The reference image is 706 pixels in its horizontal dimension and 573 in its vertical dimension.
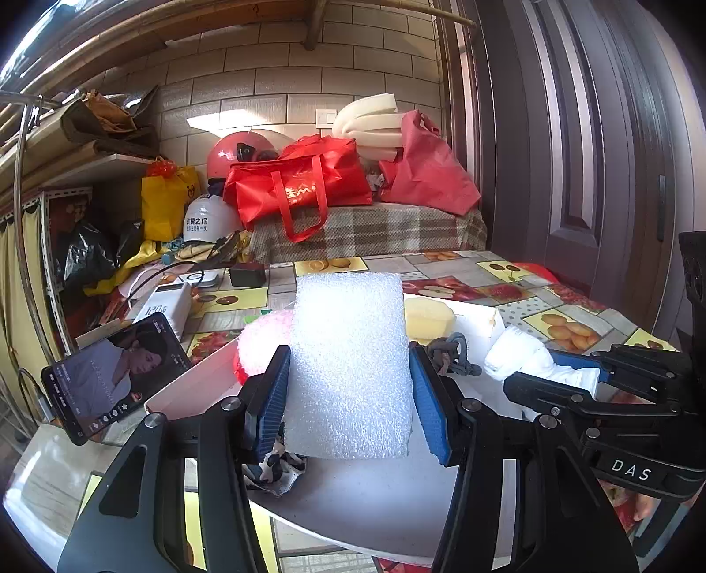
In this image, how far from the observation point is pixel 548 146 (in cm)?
65.7

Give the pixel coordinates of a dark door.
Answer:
(595, 154)

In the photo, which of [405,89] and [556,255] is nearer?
[556,255]

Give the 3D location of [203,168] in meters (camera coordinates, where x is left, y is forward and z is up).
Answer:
(0.582, 0.898, 0.481)

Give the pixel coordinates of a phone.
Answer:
[115, 375]

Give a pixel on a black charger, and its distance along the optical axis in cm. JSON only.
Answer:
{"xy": [247, 273], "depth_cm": 50.0}

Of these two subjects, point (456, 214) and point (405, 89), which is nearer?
point (456, 214)

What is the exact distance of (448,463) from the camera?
0.062m

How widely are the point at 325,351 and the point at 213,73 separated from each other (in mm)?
1254

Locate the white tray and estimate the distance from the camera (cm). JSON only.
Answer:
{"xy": [397, 506], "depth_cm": 12.9}

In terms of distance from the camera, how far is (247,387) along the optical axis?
88 mm

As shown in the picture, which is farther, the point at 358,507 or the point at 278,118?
the point at 278,118

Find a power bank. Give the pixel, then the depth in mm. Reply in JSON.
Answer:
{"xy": [167, 303], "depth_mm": 329}

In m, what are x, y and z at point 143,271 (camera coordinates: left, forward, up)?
(0.667, 0.698, 0.057)

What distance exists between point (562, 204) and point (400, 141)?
23.08 inches

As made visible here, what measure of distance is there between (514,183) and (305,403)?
99.6 centimetres

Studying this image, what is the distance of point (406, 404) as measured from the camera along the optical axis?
0.329 feet

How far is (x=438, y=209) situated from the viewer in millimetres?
763

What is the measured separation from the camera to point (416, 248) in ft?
2.618

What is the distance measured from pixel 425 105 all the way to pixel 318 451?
1305mm

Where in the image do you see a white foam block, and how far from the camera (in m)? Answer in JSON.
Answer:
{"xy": [350, 361], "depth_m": 0.110}

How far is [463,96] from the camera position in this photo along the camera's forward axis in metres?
0.782

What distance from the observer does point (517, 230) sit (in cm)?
84.0
